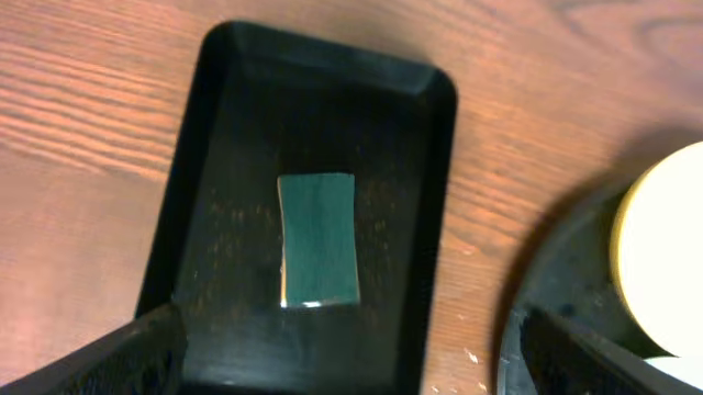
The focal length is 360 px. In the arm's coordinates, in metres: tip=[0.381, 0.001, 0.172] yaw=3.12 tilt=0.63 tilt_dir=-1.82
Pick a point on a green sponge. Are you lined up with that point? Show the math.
Green sponge: at (319, 238)
Where the gripper would land if it went straight down: (316, 282)
Gap right in the image ≈ 0.001 m
Gap up in the image ≈ 0.030 m
Image right, in the arm's axes = (cos(yaw), sin(yaw)) = (cos(3.12), sin(3.12)) = (-1.000, 0.022)
Image up, in the arm's axes = (-sin(yaw), cos(yaw)) = (-0.022, -1.000)
Move = gap right × image right + gap up × image up = 0.001 × (-1.000, 0.022) + 0.030 × (-0.022, -1.000) = (-0.002, -0.030) m
New position = tip + move = (0.381, 0.001) + (-0.002, -0.030) = (0.379, -0.029) m
Length of the move = √((-0.002)² + (-0.030)²) = 0.030 m
Lined up (within 0.02 m)? 0.030 ≥ 0.02, so no
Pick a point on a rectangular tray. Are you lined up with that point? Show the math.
Rectangular tray: at (417, 143)
Where the gripper would land if it went straight down: (316, 282)
Gap right in the image ≈ 0.084 m
Gap up in the image ≈ 0.112 m
Image right, in the arm's axes = (cos(yaw), sin(yaw)) = (cos(3.12), sin(3.12)) = (-1.000, 0.022)
Image up, in the arm's axes = (-sin(yaw), cos(yaw)) = (-0.022, -1.000)
Move = gap right × image right + gap up × image up = 0.084 × (-1.000, 0.022) + 0.112 × (-0.022, -1.000) = (-0.086, -0.110) m
New position = tip + move = (0.381, 0.001) + (-0.086, -0.110) = (0.295, -0.109) m
Length of the move = √((-0.086)² + (-0.110)²) = 0.140 m
Lined up (within 0.02 m)? 0.140 ≥ 0.02, so no
